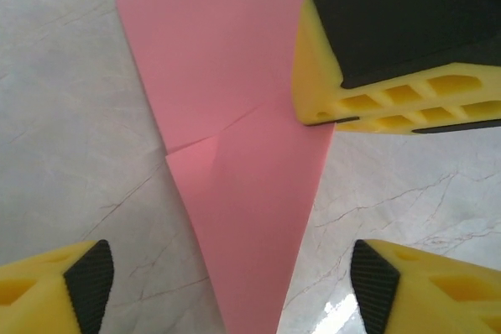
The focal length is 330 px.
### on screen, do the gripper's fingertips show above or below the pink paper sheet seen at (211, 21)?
In the camera image, the gripper's fingertips are below the pink paper sheet seen at (211, 21).

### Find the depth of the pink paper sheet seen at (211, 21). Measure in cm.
Roughly 18.3 cm from the viewpoint.

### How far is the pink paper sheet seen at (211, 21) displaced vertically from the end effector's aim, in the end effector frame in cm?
Around 4.8 cm up, I think.

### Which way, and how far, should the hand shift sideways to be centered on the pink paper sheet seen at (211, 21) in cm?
1.0 cm to the left, roughly.

